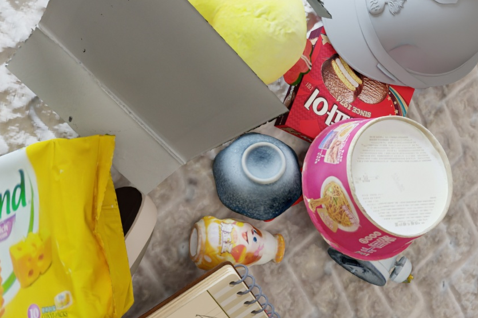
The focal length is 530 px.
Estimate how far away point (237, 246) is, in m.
0.587
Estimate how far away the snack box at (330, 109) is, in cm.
67.6
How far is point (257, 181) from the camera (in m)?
0.580
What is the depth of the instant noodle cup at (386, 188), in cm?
60.7
